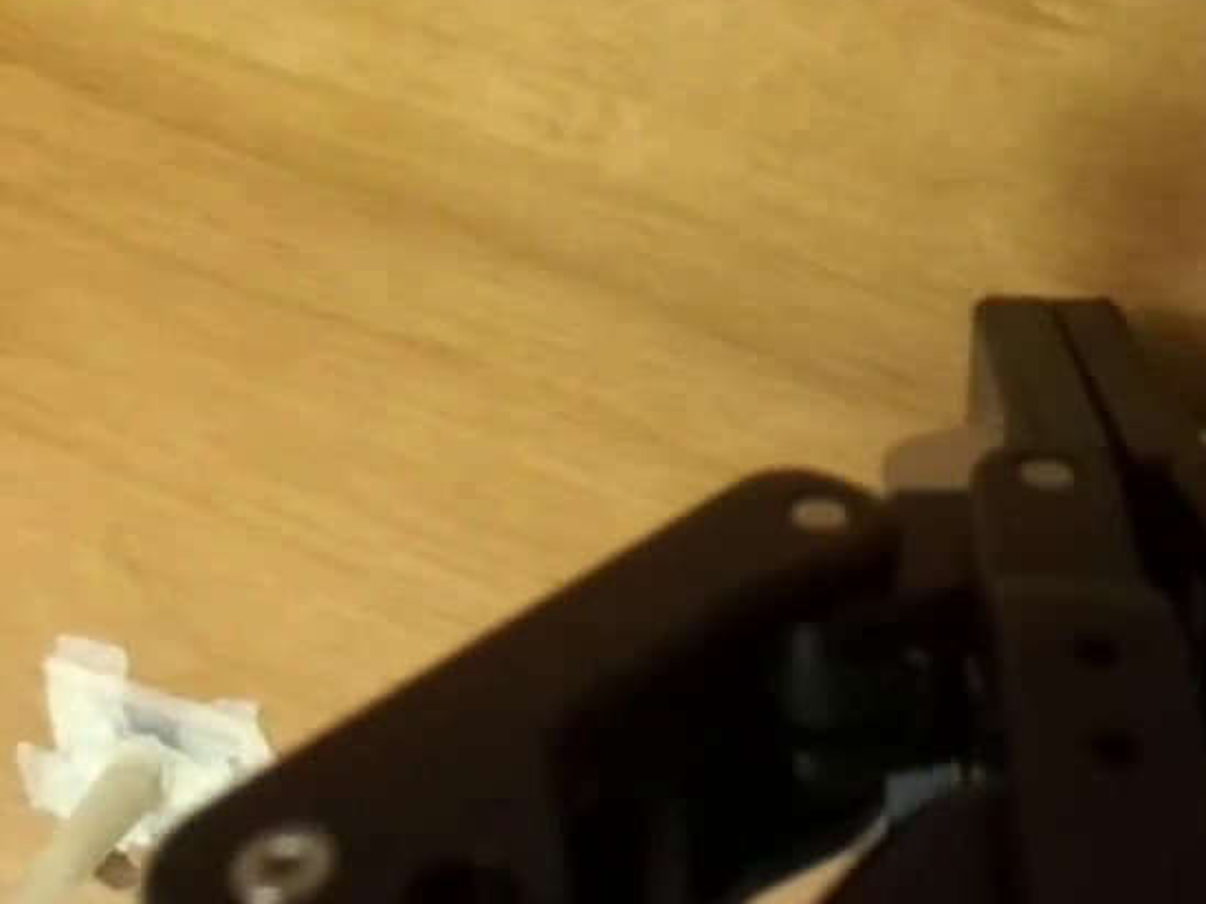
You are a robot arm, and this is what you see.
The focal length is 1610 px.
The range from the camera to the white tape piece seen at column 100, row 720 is 253 millimetres.
